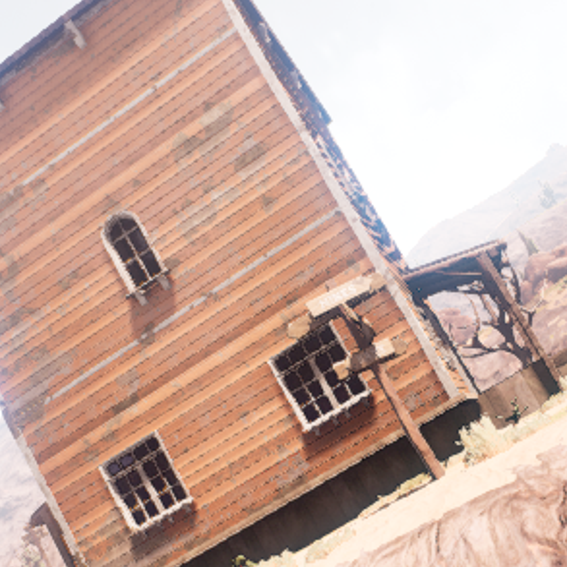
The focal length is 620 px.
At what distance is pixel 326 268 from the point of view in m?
11.5

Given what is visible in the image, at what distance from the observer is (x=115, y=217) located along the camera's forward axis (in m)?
13.3

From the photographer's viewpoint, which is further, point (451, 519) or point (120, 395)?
point (120, 395)

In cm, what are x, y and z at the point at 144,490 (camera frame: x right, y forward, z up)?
(-324, 1498, -499)

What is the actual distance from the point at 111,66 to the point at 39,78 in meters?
1.59

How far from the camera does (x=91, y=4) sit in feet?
46.2

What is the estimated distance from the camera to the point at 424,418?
10.3 m

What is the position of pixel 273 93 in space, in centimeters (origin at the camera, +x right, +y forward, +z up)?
(-4, 1252, 336)

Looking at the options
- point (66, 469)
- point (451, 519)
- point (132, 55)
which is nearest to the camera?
point (451, 519)

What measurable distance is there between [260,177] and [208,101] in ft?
5.98

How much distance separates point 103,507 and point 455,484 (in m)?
8.62

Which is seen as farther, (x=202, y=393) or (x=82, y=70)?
(x=82, y=70)

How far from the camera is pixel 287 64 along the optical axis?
59.0ft

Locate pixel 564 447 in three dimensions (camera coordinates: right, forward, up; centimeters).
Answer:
(250, 504, -146)

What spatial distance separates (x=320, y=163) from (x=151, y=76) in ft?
12.7

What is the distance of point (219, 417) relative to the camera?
11.8 metres

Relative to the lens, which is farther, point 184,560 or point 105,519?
point 105,519

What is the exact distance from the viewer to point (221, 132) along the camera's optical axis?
41.9 ft

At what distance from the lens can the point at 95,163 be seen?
13650 millimetres

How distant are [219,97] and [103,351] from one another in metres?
5.30

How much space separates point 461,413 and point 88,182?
8536 millimetres

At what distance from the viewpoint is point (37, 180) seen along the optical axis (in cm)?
1406

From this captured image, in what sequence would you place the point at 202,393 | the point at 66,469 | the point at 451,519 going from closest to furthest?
the point at 451,519
the point at 202,393
the point at 66,469
